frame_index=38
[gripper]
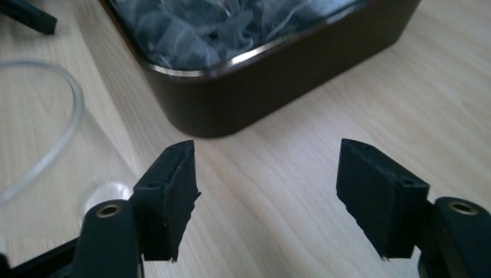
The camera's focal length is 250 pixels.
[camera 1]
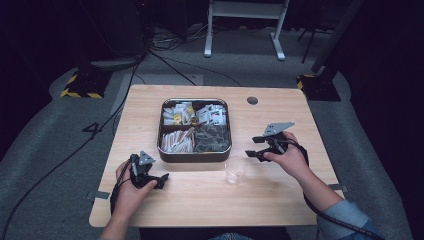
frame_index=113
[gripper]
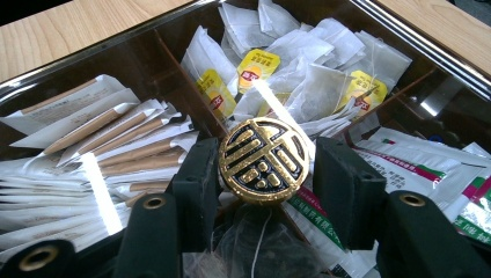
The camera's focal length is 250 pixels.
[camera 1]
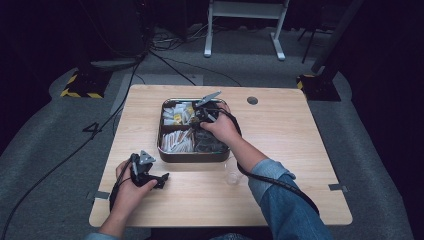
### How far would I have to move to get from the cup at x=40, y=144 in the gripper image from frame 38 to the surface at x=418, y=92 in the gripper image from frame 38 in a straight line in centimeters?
30.7cm

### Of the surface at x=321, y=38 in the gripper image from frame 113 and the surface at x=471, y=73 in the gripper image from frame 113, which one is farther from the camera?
The surface at x=321, y=38 in the gripper image from frame 113

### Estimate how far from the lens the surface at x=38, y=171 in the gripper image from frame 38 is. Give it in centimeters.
18.3cm

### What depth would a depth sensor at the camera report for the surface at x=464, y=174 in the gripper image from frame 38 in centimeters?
16.9cm

